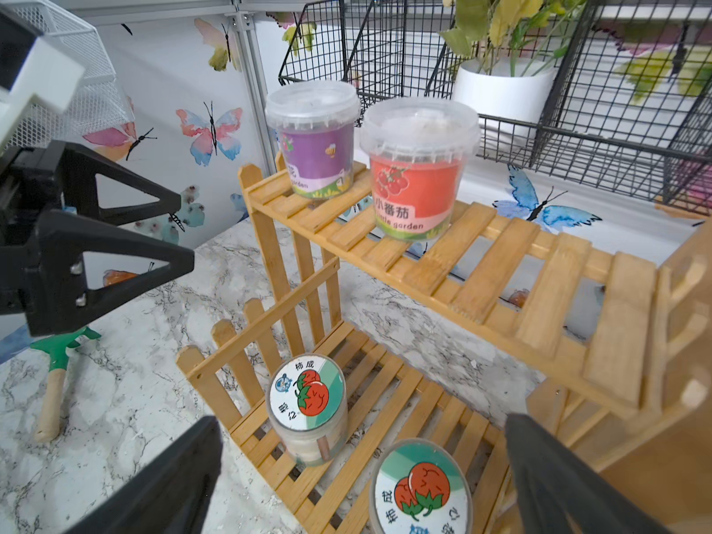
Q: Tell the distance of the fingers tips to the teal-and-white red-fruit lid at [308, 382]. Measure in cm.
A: 23.6 cm
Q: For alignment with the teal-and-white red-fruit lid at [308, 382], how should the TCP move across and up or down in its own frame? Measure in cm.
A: 5.3 cm left, 15.7 cm down
